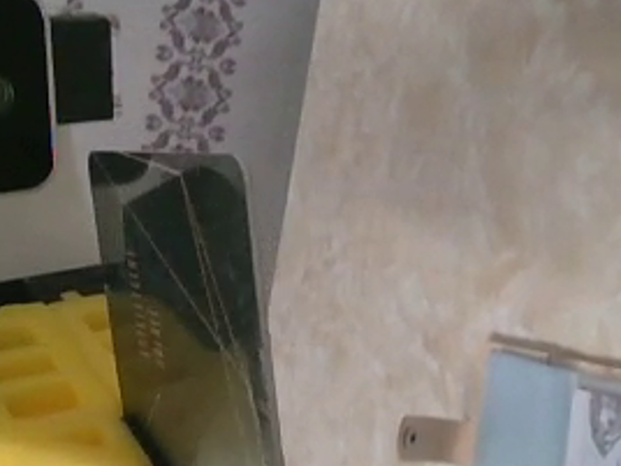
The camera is 9.1 in above the table.
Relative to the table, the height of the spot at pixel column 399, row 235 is 0.0 in.
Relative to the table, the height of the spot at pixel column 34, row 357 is 8.6 in.
